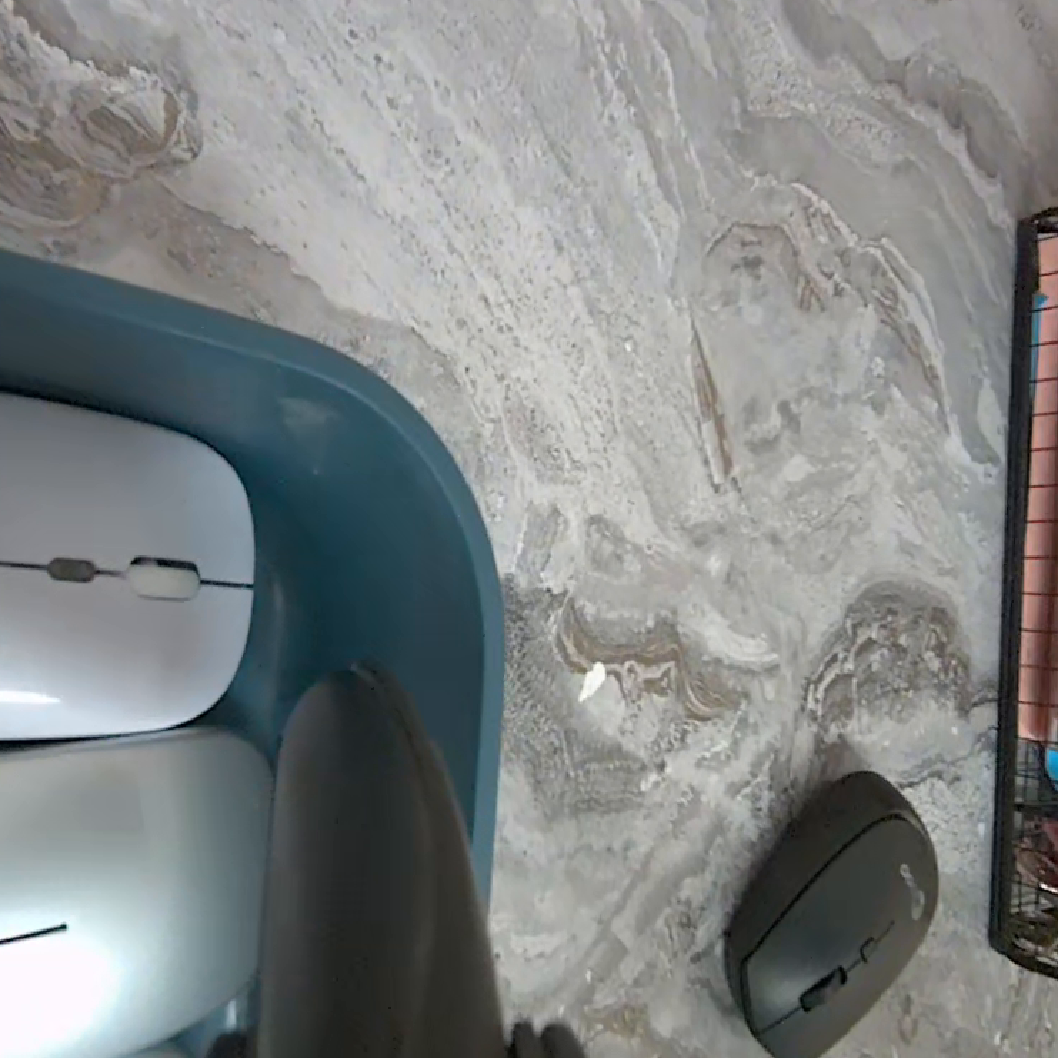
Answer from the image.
**For grasp planning: is the width of the dark mouse more than 4 centimeters?**
Yep

**The camera is staying still. Which way should the dark mouse move so it's centred from side to side in the photo?**
left

